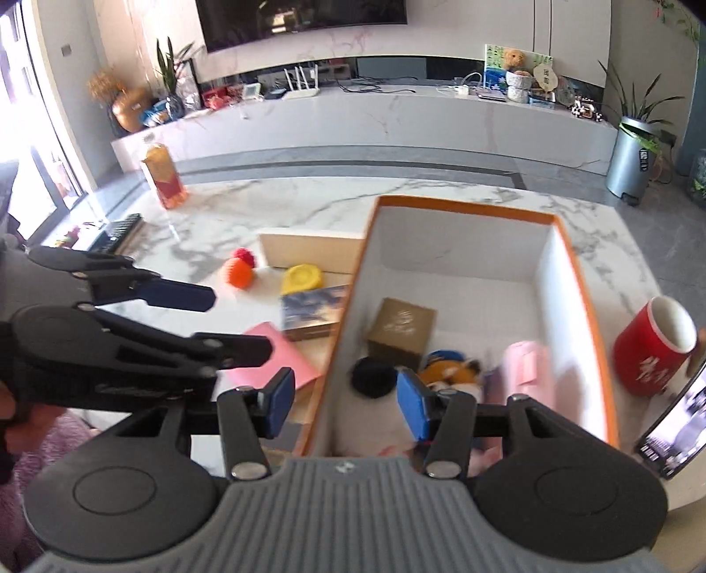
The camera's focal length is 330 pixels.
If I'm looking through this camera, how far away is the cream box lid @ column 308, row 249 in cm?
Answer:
42.6 centimeters
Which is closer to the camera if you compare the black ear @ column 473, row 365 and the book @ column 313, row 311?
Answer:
the black ear
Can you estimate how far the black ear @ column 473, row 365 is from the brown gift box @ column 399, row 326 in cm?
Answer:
8.4 centimeters
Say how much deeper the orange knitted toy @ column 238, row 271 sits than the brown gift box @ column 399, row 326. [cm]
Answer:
10.1 centimeters
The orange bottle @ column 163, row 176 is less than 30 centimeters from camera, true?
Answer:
no
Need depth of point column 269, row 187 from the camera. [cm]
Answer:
63.8 centimeters
